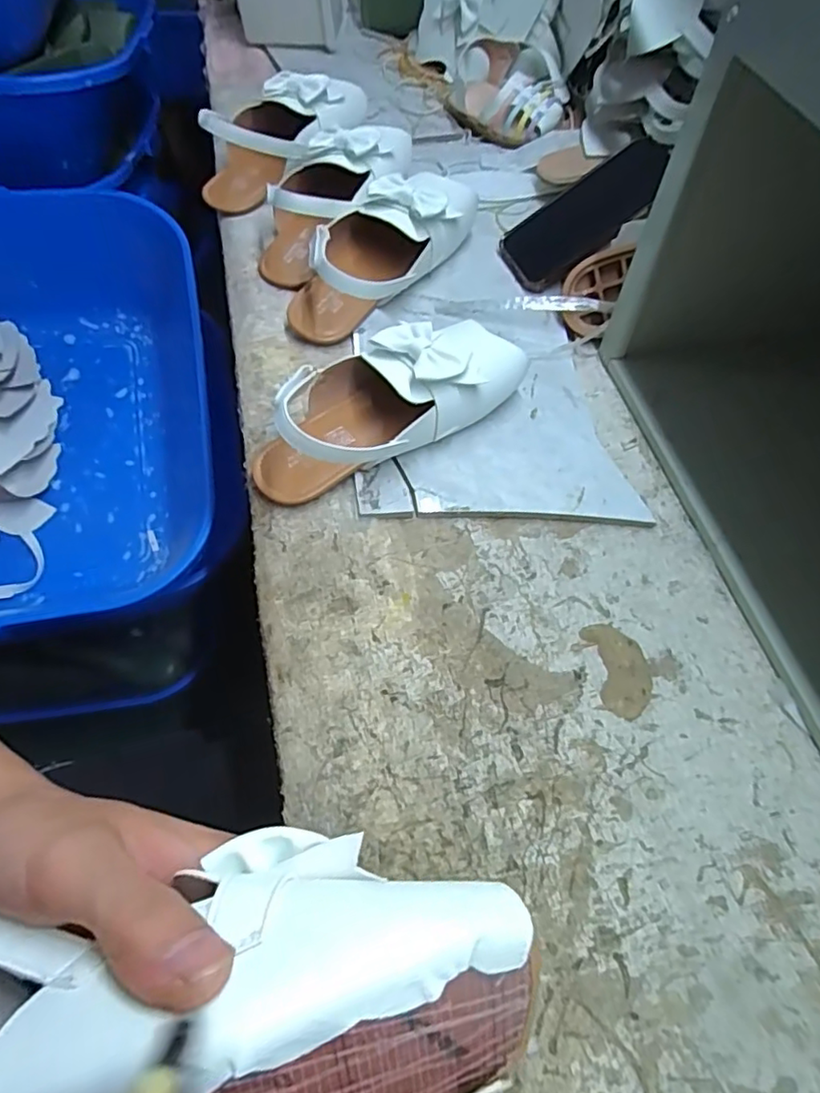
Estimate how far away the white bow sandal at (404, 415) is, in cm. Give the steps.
Edge pixels: (252, 481), (526, 354)
True size parallel to the image plane ≈ 21.6 cm
Size in the image = √((526 - 252)² + (481 - 354)²) = 302 px
Focal length ≈ 600 px
Depth = focal length × true size / size in the image = 600 × 21.6 / 302 = 42.9 cm
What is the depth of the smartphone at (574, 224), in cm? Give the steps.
Edge pixels: (509, 270), (669, 149)
True size parallel to the image plane ≈ 17.5 cm
Size in the image = √((669 - 509)² + (270 - 149)²) = 201 px
Depth = focal length × true size / size in the image = 600 × 17.5 / 201 = 52.2 cm
